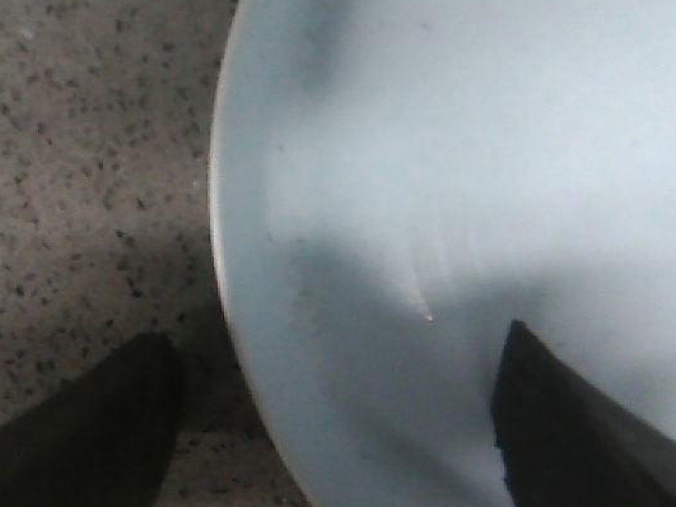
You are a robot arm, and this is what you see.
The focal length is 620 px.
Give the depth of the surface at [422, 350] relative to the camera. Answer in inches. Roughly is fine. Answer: 5 inches.
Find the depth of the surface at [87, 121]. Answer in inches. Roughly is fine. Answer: 5 inches.
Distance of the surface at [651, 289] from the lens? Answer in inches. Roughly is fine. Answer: 5 inches.
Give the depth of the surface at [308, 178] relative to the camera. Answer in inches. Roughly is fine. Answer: 5 inches.
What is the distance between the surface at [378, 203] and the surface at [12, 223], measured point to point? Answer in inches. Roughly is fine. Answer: 3 inches.
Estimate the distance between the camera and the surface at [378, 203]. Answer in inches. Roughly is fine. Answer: 5 inches.
